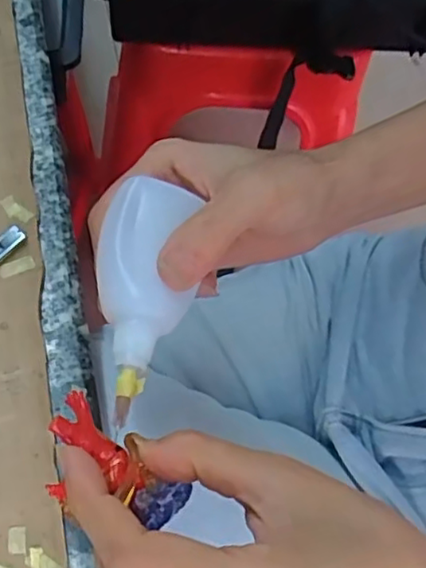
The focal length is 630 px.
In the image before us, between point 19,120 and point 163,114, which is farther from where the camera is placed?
point 163,114

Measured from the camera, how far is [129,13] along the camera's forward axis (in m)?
0.66

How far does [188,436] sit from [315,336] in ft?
0.77

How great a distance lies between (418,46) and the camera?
727 millimetres

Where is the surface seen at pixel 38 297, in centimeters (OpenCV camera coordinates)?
(-9.2, 0.7, 32.1)

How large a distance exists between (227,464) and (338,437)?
18.9 centimetres

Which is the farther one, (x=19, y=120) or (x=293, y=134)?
(x=293, y=134)

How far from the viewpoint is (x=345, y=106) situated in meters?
0.82

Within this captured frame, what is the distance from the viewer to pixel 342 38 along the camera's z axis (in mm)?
715

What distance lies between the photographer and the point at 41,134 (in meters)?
0.37

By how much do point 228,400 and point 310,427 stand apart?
5.6 centimetres

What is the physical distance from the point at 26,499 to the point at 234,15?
55.7cm

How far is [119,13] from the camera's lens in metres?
0.67

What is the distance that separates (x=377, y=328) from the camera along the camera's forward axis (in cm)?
43.9

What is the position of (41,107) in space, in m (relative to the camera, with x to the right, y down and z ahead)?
(-0.105, -0.108, 0.375)

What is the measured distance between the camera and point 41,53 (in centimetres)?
39.2

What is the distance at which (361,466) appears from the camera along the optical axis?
0.39 meters

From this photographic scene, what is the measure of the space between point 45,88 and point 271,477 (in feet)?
0.90

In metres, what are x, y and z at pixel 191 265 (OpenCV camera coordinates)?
(-0.010, -0.007, 0.242)
